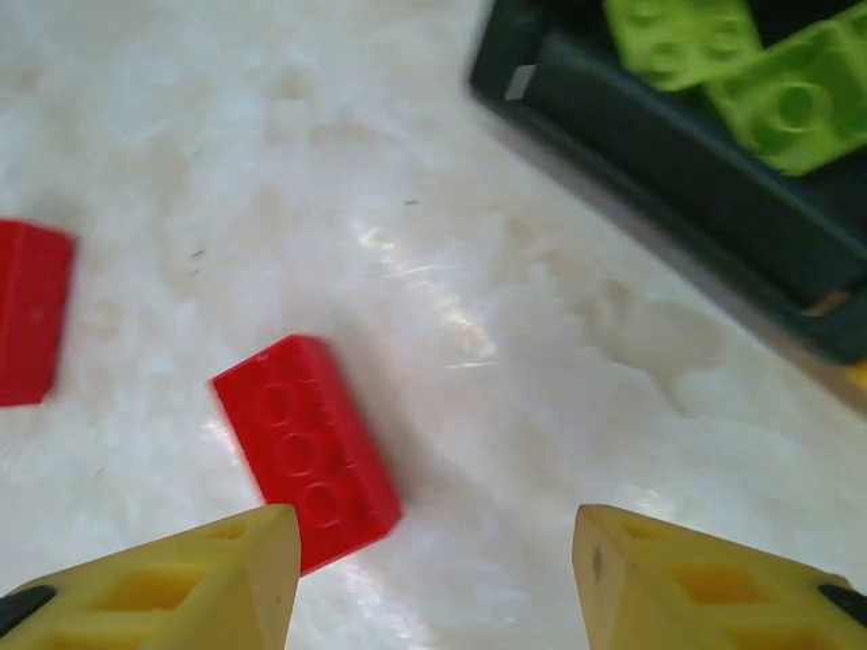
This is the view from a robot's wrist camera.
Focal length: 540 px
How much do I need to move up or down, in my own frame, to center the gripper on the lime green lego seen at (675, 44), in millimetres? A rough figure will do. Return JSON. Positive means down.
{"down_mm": -80}
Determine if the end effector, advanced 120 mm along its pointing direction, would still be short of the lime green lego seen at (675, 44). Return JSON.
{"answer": false}
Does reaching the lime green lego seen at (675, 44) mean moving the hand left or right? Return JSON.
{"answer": "right"}
